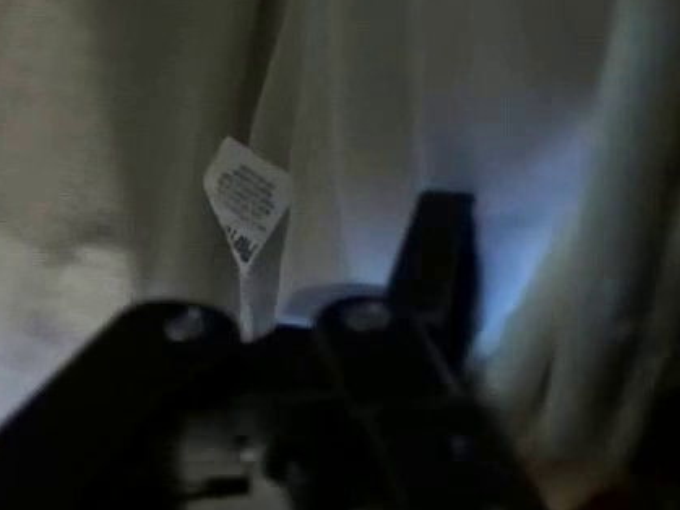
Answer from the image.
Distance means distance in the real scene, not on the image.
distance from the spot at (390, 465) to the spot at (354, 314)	3 centimetres.
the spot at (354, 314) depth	13 centimetres.
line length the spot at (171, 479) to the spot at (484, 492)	3 centimetres.
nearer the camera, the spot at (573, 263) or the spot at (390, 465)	The spot at (390, 465).
